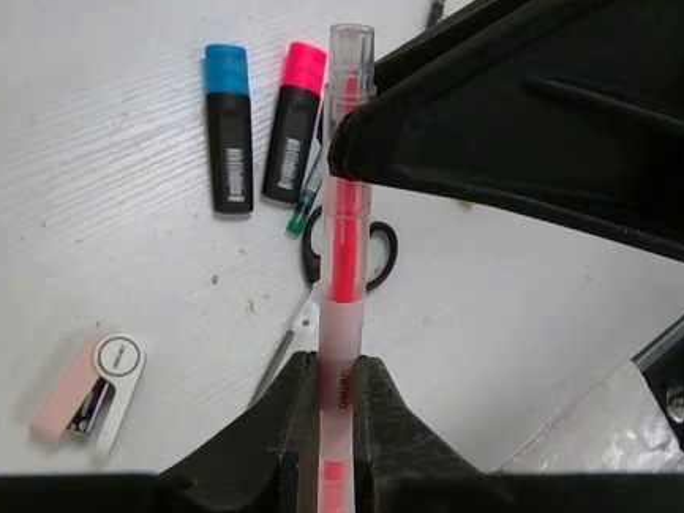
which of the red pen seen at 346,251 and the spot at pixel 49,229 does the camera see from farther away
spot at pixel 49,229

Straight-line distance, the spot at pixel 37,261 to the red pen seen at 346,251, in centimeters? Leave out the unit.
27.4

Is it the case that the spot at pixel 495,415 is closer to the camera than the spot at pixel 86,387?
No

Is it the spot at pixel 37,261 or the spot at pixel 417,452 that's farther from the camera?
spot at pixel 37,261

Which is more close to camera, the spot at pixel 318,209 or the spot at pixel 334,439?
spot at pixel 334,439

